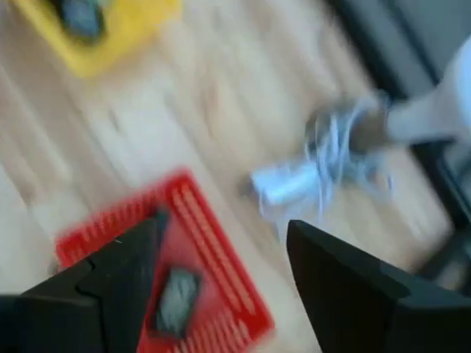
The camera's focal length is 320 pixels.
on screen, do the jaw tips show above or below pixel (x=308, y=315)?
above
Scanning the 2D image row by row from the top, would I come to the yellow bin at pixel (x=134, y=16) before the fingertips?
yes
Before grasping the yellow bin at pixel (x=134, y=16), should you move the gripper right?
no
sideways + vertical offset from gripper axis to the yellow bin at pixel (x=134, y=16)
left 6.9 centimeters, up 9.6 centimeters
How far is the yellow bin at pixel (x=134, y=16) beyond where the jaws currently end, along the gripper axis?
25.6 centimeters
